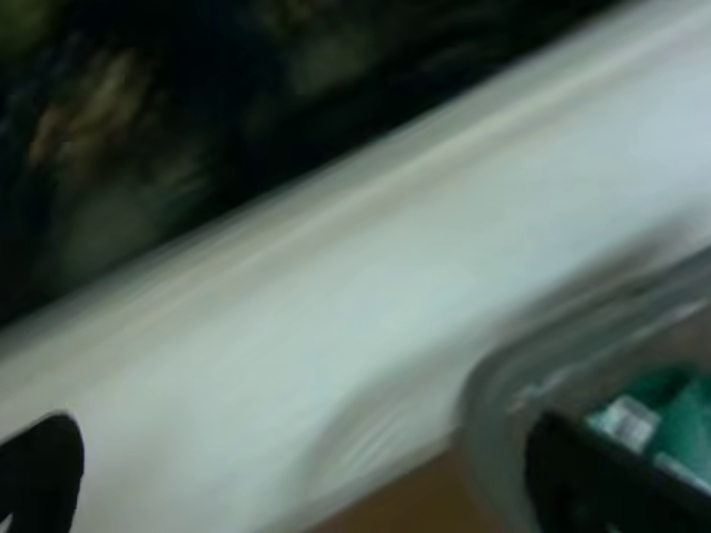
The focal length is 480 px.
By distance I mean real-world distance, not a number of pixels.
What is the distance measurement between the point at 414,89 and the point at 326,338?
0.23 m

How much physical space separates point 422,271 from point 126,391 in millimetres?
279

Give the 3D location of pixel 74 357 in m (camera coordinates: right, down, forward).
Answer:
(-0.222, 0.072, 0.363)

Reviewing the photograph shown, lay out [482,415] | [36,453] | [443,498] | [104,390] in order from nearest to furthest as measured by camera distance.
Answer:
[36,453] < [482,415] < [104,390] < [443,498]

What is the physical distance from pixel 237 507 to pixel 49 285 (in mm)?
358

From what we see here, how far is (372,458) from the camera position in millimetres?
597

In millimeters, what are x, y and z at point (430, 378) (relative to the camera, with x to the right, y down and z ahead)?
(80, 122, 532)

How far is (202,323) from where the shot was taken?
0.39m

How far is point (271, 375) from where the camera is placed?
445 mm

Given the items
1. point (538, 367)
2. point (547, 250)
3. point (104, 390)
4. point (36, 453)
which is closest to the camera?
point (36, 453)

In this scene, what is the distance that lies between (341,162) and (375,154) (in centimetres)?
2.7

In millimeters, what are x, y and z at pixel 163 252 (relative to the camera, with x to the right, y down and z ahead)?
(-148, -11, 359)

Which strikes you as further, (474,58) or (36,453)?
(474,58)

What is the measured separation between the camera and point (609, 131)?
41.8cm

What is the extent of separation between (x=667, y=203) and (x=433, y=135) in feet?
0.91

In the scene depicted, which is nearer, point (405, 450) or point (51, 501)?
point (51, 501)

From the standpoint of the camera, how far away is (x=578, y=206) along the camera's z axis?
0.45 meters

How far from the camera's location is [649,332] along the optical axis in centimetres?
38.3

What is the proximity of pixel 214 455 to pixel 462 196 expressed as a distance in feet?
1.17

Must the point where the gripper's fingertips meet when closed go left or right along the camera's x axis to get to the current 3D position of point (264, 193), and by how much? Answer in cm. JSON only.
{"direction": "left", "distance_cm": 6.2}

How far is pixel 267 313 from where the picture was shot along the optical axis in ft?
1.32

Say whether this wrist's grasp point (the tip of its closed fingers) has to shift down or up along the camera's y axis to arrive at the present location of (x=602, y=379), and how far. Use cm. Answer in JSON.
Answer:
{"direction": "down", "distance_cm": 5.6}

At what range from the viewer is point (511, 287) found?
1.601 feet

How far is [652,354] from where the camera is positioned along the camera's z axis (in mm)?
399

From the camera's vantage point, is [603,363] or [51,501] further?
[603,363]

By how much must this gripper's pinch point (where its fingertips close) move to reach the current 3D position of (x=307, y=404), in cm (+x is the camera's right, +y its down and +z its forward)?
(-4.1, 10.8, 39.4)

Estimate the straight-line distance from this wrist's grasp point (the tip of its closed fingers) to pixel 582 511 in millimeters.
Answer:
48
